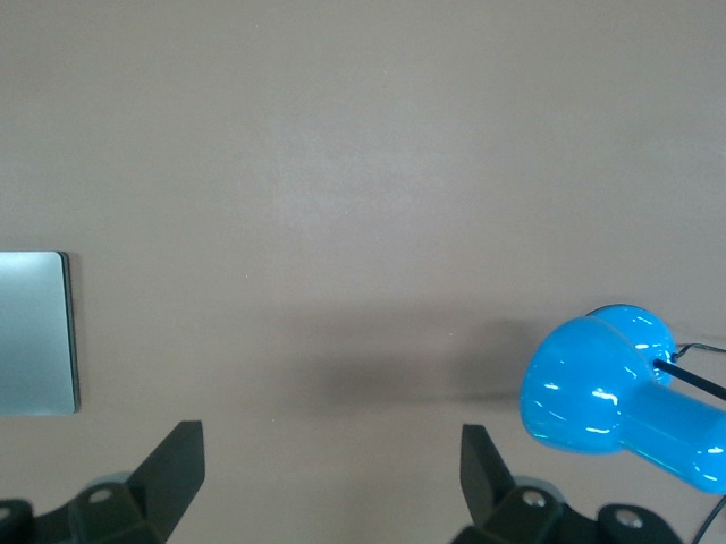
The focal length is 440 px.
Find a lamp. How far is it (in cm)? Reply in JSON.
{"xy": [618, 397], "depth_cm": 30.5}
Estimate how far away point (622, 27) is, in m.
0.519
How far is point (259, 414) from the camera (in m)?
0.570
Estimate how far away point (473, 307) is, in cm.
55.5
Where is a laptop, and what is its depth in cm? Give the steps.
Position in the image: (35, 332)
Endpoints: (38, 252), (38, 415)
Span in pixels = 415 - 252 = 163 px
Actual span ~ 21.2 cm
Depth = focal length * actual span / span in pixels = 440 * 21.2 / 163 = 57.2 cm
